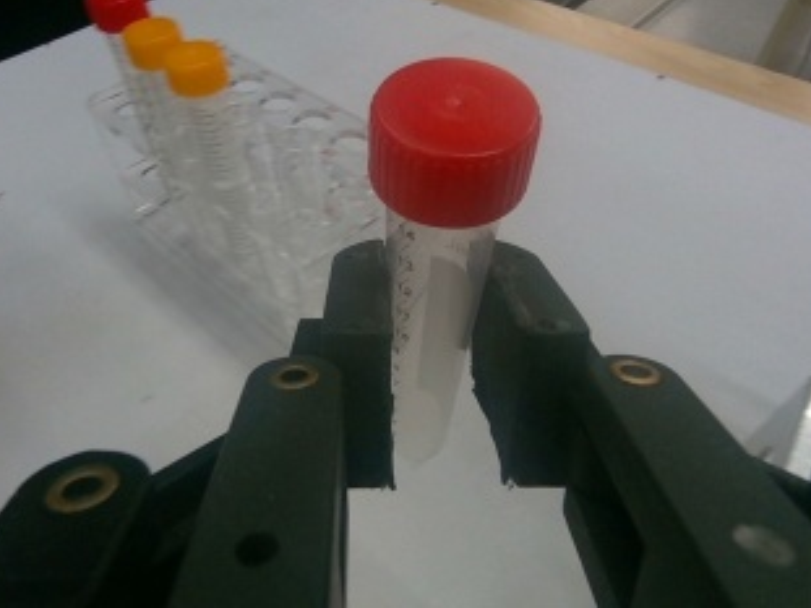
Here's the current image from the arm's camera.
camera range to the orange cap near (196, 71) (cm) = 18.8
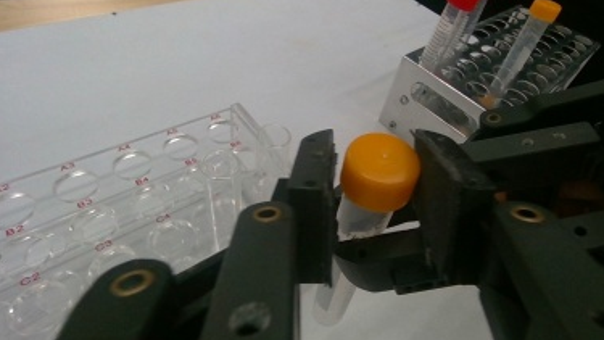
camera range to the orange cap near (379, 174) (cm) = 9.4
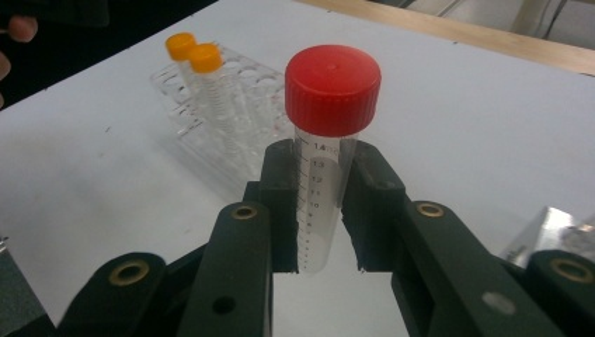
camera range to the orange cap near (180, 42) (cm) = 20.7
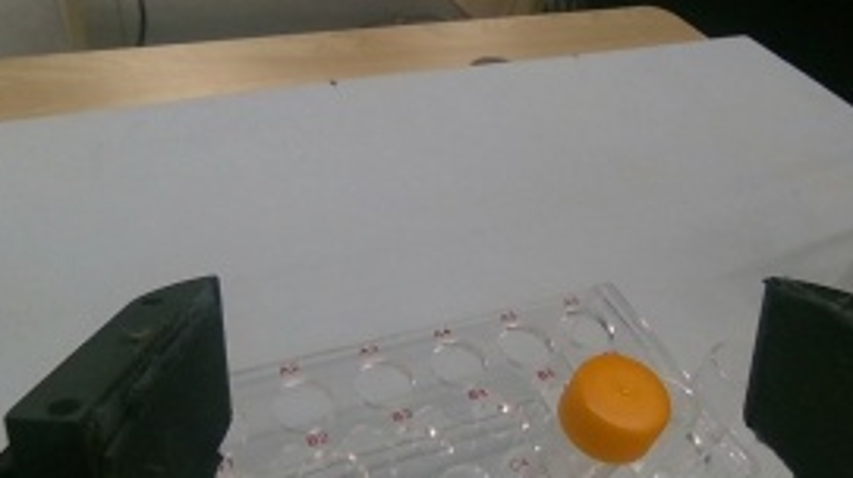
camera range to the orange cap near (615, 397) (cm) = 13.7
